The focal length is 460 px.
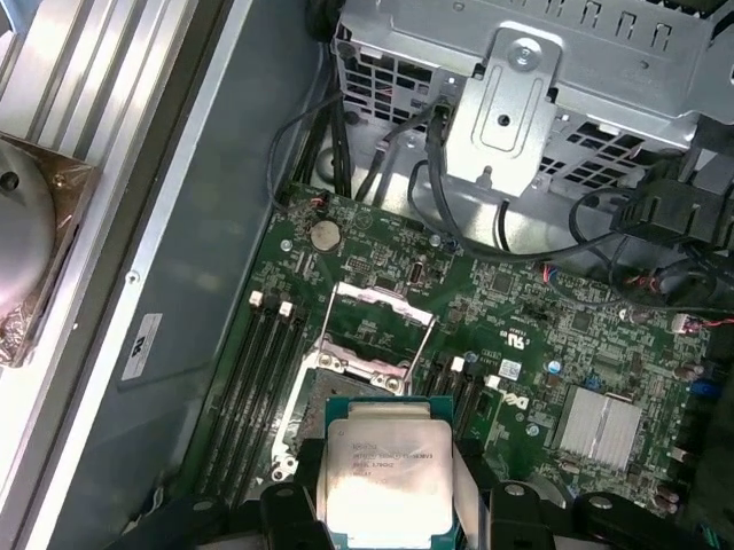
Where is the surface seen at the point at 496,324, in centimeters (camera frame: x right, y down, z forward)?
(8.8, 3.0, 30.3)

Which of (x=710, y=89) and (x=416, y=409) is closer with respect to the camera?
(x=416, y=409)

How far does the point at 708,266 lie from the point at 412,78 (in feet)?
0.617

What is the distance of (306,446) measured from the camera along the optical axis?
147 millimetres

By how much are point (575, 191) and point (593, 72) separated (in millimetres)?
111

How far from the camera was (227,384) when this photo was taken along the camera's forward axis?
0.300m

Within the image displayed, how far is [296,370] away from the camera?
0.991 feet

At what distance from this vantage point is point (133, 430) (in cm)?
21.9

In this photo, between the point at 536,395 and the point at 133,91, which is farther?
the point at 133,91

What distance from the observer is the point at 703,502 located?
0.273m

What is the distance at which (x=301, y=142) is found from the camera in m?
0.324

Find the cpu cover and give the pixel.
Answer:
(397, 303)

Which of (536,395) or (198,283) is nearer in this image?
(198,283)

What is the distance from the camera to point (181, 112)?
0.537 ft

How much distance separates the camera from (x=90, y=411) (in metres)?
0.157

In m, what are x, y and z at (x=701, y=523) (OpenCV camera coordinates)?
(0.203, 0.146, 0.271)

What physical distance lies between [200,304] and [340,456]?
0.131 metres

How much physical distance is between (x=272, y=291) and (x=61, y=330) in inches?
6.56
